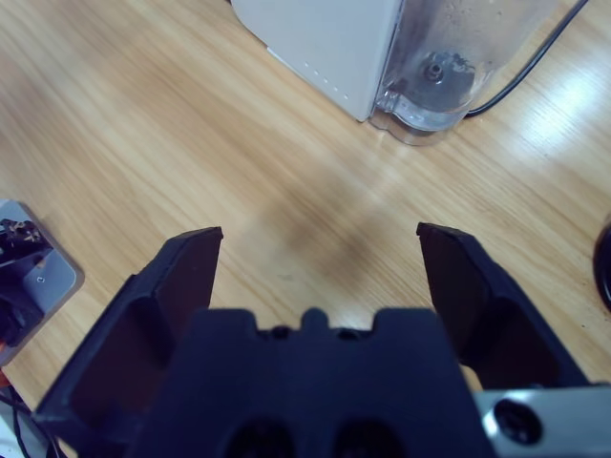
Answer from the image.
Give an estimate of the distance between the spot at (575, 134) and the spot at (112, 58). (in m)
0.461 m
Range to the spot at (569, 167) in m?
0.256 m
If I'm looking through this camera, how far away is the spot at (575, 134) in m?
0.262 m
The spot at (287, 245) — depth in m?
0.247 m
Estimate the true distance between the spot at (45, 223) and the spot at (287, 245). (in m)
0.223 m
Depth to the spot at (45, 223), please. (in m)
0.253 m
Distance of the spot at (569, 167) relative to the spot at (243, 191) in m?
0.299 m
